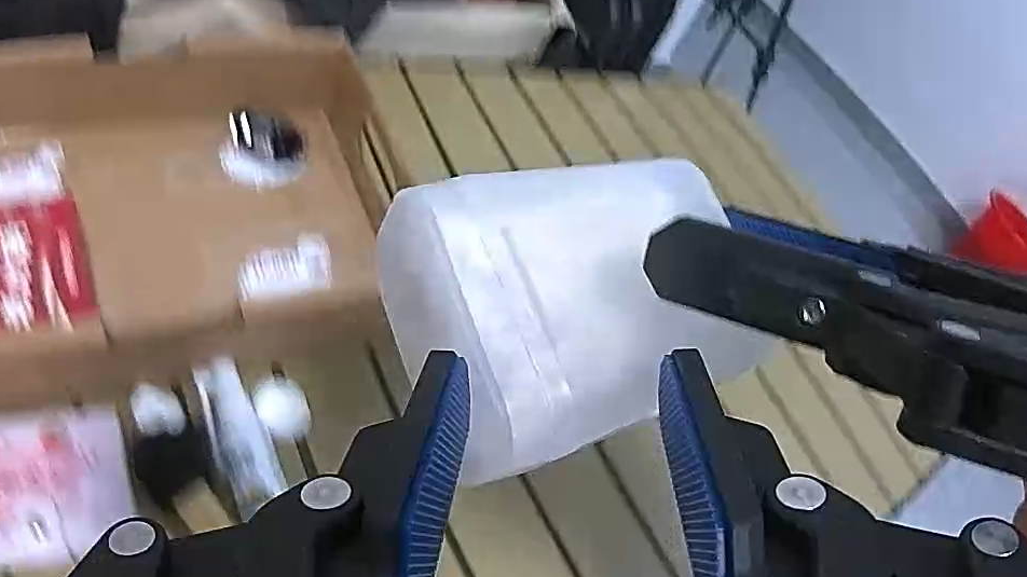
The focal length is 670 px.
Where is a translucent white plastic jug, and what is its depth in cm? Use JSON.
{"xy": [521, 273], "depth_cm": 14.4}
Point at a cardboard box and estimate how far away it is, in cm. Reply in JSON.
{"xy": [174, 234], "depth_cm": 36.4}
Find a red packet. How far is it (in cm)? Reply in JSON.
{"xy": [0, 273], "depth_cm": 25.6}
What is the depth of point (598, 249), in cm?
15.7
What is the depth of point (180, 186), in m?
0.388
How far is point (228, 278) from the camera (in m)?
0.363
